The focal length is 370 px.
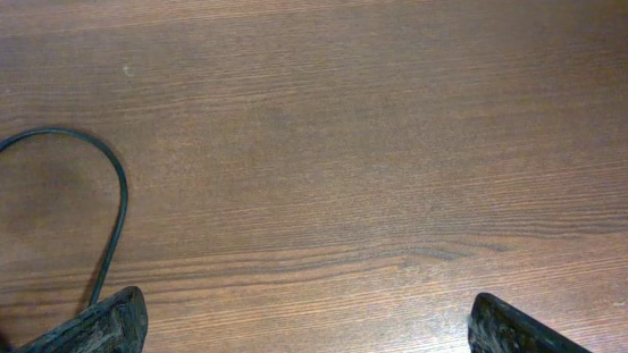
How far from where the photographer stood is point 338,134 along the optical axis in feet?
1.18

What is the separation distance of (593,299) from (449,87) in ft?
0.79

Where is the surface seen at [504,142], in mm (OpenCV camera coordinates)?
(191, -34, 370)

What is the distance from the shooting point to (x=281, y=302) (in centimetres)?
31.9

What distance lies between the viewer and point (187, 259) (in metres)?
0.32

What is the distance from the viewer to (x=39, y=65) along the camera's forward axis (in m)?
0.36

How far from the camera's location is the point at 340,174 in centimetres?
35.0

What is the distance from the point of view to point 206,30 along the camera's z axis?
37.9 cm

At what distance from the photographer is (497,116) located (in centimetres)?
37.6

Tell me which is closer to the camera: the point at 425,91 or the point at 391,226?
the point at 391,226

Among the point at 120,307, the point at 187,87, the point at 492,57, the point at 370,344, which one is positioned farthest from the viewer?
the point at 492,57

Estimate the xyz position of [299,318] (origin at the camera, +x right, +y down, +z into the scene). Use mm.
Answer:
(-13, 123, 317)

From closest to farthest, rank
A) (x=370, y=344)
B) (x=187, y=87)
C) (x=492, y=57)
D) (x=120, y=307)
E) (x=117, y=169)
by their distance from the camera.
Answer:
(x=120, y=307)
(x=370, y=344)
(x=117, y=169)
(x=187, y=87)
(x=492, y=57)

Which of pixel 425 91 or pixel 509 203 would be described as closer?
pixel 509 203

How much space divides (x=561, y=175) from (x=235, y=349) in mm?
350

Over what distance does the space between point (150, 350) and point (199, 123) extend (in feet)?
0.67

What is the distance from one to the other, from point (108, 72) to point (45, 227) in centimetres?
15.7

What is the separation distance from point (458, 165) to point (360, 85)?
0.409 feet

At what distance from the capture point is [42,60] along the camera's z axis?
14.15 inches

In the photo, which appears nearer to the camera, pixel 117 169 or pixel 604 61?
pixel 117 169

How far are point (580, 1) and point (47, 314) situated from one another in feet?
2.05

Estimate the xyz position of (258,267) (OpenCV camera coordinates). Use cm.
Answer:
(-4.9, 8.0, 32.5)

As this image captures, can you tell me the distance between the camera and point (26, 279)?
1.016 ft
